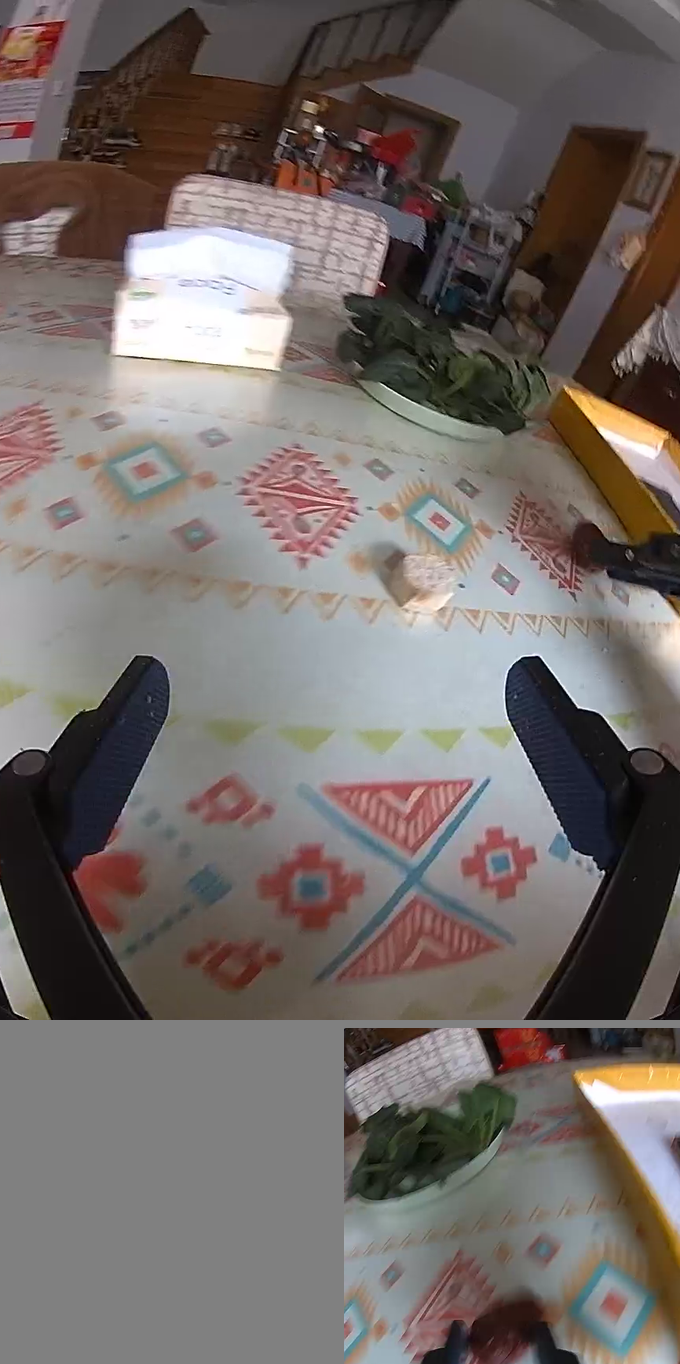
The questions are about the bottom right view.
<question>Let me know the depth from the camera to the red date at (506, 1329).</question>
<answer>approximately 11.7 centimeters</answer>
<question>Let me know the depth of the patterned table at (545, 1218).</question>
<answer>approximately 18.5 centimeters</answer>
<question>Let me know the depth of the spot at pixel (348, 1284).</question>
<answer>approximately 18.7 centimeters</answer>
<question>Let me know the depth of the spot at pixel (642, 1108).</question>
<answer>approximately 26.5 centimeters</answer>
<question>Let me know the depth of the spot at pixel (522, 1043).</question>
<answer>approximately 177.8 centimeters</answer>
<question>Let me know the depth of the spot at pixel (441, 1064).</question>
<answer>approximately 67.1 centimeters</answer>
